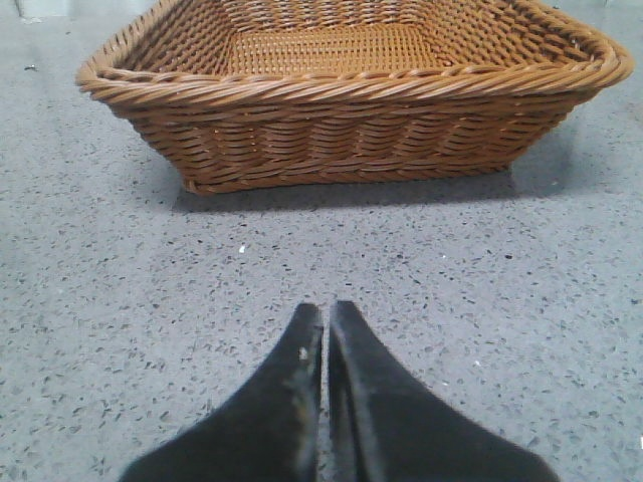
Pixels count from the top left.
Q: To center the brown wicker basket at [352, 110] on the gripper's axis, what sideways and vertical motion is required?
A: Move the gripper 1.4 cm to the right and 4.2 cm up.
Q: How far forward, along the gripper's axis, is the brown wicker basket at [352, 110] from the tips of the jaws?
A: 11.3 cm forward.
